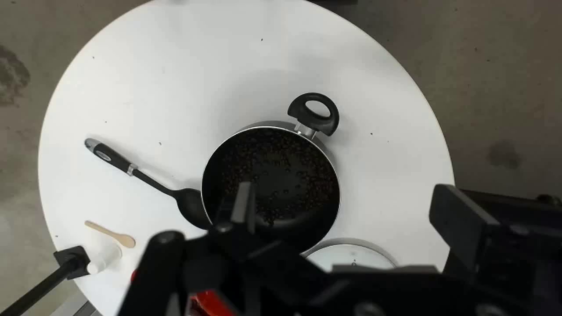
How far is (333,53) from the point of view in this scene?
0.581 m

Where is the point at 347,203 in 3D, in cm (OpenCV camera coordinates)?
(13.6, 9.4, 65.7)

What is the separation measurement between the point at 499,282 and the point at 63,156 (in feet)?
2.715

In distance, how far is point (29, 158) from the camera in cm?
164.3

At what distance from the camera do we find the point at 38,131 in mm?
1590

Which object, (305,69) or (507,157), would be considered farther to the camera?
(507,157)

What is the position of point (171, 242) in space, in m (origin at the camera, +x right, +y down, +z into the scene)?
(-0.034, 0.027, 0.102)

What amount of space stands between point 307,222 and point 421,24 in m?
0.954

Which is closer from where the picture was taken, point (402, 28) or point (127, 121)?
point (127, 121)

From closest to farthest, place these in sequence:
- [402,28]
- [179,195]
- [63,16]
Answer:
[179,195]
[402,28]
[63,16]

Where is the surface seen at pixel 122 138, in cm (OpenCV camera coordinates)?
(-33.3, -4.0, 68.2)

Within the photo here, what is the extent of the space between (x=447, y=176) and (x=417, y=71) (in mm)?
768

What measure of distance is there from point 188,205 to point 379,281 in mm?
644

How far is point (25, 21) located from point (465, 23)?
1847mm

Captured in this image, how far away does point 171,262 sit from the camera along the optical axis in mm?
95

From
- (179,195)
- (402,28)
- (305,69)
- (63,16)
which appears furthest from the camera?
(63,16)

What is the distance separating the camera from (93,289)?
81.0cm

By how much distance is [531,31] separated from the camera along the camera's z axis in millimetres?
1165

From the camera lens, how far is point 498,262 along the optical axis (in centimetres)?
9.3

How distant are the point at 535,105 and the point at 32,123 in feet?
7.275

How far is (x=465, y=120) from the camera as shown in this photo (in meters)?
1.279

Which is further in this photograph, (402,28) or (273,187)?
(402,28)

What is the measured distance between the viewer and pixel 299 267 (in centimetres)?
8.8
